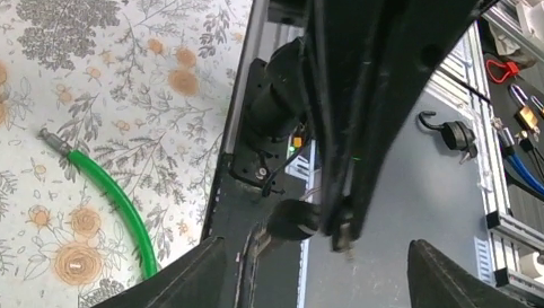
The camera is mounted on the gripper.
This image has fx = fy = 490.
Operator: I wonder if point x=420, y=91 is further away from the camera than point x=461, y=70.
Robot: no
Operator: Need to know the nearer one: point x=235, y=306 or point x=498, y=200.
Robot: point x=235, y=306
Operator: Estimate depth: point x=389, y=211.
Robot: 70.9 cm
